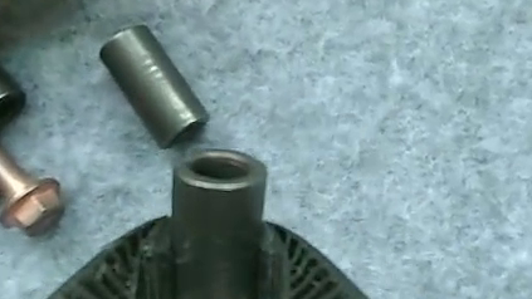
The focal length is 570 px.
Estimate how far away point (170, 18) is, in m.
0.18
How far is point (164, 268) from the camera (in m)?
0.11
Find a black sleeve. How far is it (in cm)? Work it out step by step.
Location: (215, 228)
Edge pixels: (172, 243), (260, 246)
Size in the image = sqrt((260 - 172)**2 + (246 - 243)**2) = 88 px
Actual size ~ 1.7 cm
Depth = focal length * actual size / size in the image = 570 * 1.7 / 88 = 11.0 cm
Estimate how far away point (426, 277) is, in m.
0.17
